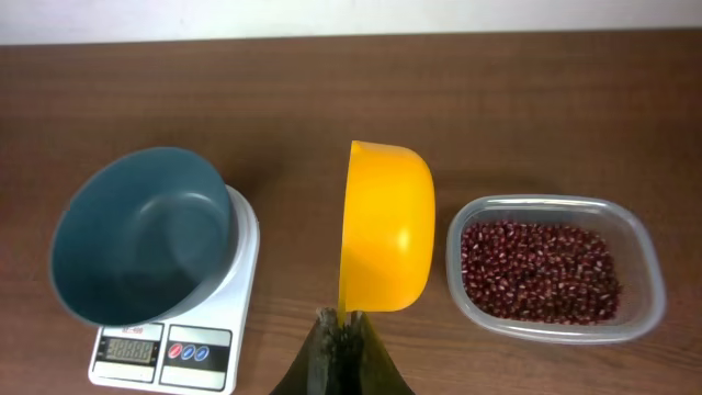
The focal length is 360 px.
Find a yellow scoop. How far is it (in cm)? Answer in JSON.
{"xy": [388, 210], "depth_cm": 9.8}
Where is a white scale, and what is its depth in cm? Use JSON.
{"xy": [171, 356], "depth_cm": 34.8}
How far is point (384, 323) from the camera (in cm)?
35.5
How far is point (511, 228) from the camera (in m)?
0.331
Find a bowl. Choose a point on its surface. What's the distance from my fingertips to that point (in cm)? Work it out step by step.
Where the fingertips would meet: pixel (347, 327), depth ≈ 9.5 cm
Bowl: pixel (593, 214), depth ≈ 31.0 cm
Forward = object depth - fingertip depth = 31.0 - 9.5 = 21.5 cm
Right of the fingertips ≈ 21.6 cm
Down from the fingertips ≈ -1.9 cm
Total distance = √(forward² + right² + down²) = √(21.5² + 21.6² + (-1.9)²) = 30.5 cm
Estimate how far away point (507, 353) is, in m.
0.330
